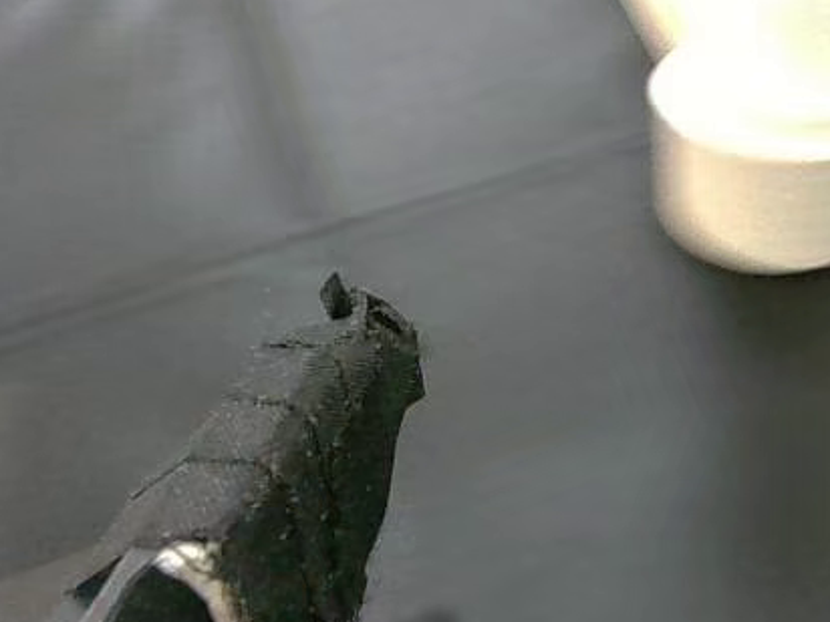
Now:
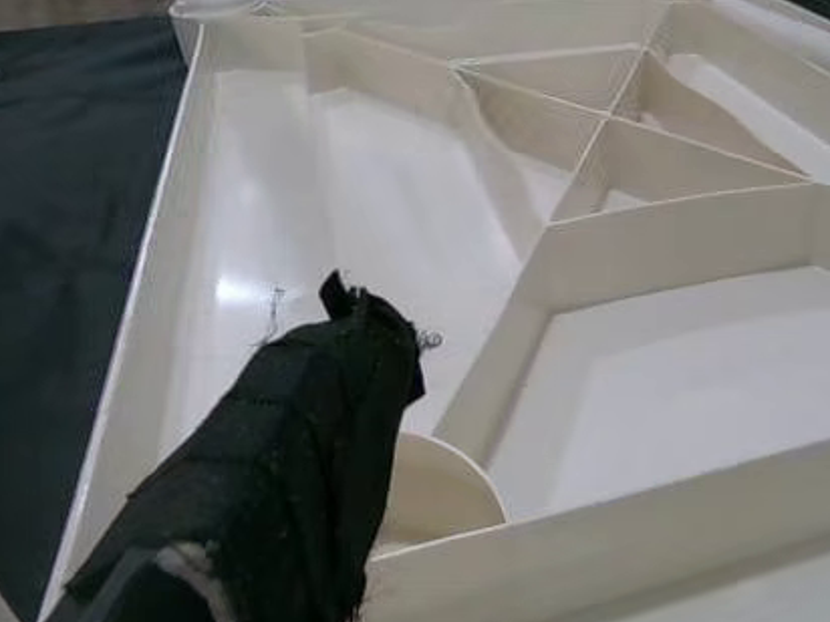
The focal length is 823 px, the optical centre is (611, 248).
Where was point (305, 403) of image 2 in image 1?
on the gripper
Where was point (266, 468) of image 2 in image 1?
on the gripper
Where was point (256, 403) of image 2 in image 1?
on the gripper
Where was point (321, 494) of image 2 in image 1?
on the gripper
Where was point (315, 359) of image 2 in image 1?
on the gripper
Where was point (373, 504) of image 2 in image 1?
on the gripper
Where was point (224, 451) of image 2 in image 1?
on the gripper
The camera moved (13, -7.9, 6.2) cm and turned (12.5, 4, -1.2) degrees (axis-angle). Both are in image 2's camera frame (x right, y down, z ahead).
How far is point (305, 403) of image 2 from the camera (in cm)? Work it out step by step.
Same point in image 1: it moves with the camera, so can't triangulate
Estimated depth ≈ 7.4 cm
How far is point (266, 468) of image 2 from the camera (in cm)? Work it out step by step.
Same point in image 1: it moves with the camera, so can't triangulate
Estimated depth ≈ 6.6 cm
